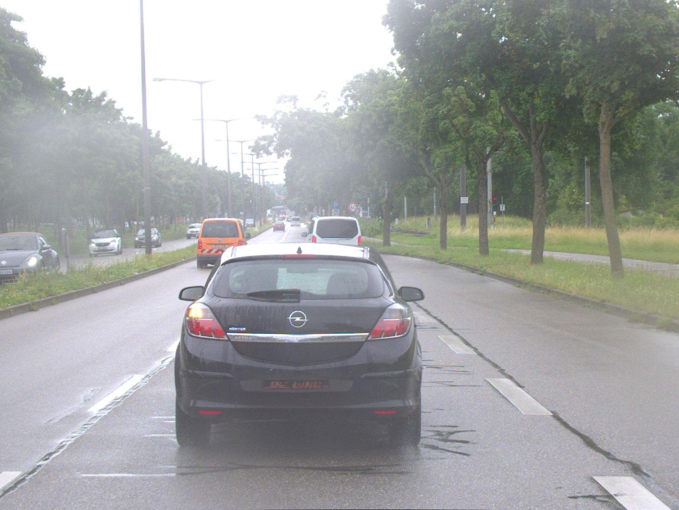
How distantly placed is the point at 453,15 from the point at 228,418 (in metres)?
39.6

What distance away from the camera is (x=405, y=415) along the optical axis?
903 centimetres

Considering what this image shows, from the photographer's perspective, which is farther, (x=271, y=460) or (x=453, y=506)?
(x=271, y=460)

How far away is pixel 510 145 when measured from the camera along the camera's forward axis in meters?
56.8

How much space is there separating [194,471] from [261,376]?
2.35 ft

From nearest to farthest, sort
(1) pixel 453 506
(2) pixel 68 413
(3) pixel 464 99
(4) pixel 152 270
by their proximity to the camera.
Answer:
(1) pixel 453 506, (2) pixel 68 413, (4) pixel 152 270, (3) pixel 464 99

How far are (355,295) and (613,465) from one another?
2.13m

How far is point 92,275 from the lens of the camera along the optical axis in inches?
1445

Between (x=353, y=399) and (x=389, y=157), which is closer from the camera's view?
(x=353, y=399)

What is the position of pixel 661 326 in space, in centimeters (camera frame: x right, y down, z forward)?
(521, 114, 2349)

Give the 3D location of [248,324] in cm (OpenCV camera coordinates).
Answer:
(-56, 43, 898)

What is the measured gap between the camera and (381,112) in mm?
77525

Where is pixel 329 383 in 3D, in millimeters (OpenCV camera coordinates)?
(-59, 780, 8912)

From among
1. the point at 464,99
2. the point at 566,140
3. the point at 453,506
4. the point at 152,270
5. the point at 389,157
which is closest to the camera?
the point at 453,506

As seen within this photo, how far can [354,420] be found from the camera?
900cm

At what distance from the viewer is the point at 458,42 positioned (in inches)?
1690

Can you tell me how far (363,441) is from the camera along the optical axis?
901 centimetres

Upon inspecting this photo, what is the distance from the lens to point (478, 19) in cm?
4263

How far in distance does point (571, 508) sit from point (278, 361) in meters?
2.03

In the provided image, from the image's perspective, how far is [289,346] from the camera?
8942 mm

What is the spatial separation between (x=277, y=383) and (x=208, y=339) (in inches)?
21.4

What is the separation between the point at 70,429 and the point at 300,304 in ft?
10.0

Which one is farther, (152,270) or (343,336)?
(152,270)
